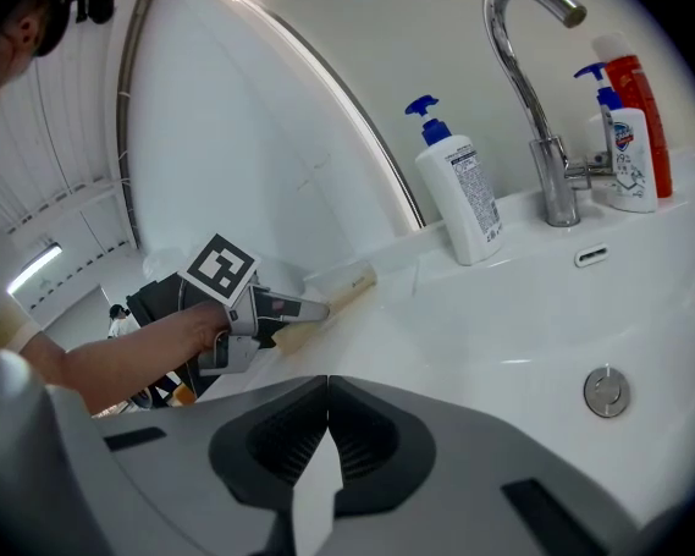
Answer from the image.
Determine the additional camera distance of point (194, 133) over point (503, 265). Give it in centimeters. -> 23.1 centimetres
